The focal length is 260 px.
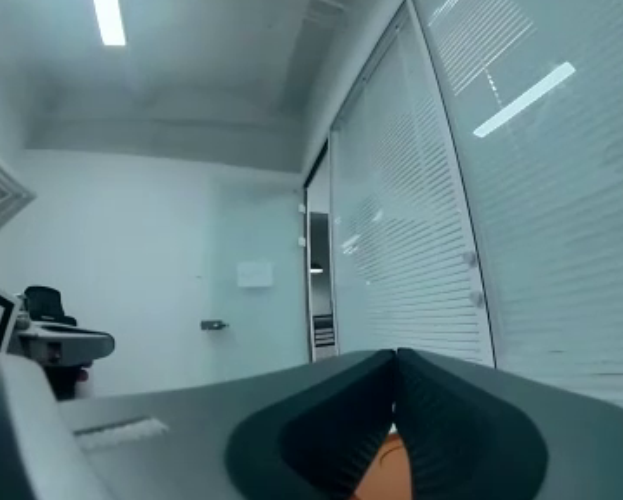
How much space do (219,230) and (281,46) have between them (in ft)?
5.590

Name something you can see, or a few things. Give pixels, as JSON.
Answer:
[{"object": "orange box", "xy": [387, 483]}]

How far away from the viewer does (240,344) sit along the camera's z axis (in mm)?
2303

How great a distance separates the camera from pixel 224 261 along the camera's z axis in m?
2.385

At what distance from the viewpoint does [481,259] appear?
0.513 meters

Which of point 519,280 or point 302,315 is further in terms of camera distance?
point 302,315

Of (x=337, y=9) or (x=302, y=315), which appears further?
(x=302, y=315)

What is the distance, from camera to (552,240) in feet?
1.117

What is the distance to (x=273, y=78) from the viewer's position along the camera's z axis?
7.773ft

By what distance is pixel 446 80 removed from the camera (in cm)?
60.0

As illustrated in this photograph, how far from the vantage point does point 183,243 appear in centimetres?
233.4

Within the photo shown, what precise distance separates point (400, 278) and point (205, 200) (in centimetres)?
208.6

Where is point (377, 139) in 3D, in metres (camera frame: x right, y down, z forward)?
(0.276, -0.493, 1.077)

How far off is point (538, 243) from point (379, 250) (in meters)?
0.689

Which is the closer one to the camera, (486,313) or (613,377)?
(613,377)

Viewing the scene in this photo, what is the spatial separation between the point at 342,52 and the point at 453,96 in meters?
1.383

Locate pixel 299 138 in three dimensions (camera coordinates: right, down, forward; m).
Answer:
(-0.172, -1.201, 2.748)

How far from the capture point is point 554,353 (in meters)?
0.335
